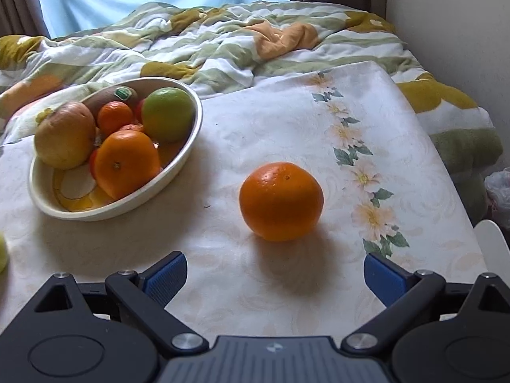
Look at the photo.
Query: Planning a pinch grasp: is the loose orange @ x=280, y=201 narrower than the 0.03 m finger gap? True or false?
Result: false
Query: For the loose orange @ x=280, y=201 and the kiwi @ x=116, y=95, which is farther from the camera? Tell me briefly.
Result: Depth comparison of the loose orange @ x=280, y=201 and the kiwi @ x=116, y=95: the farther is the kiwi.
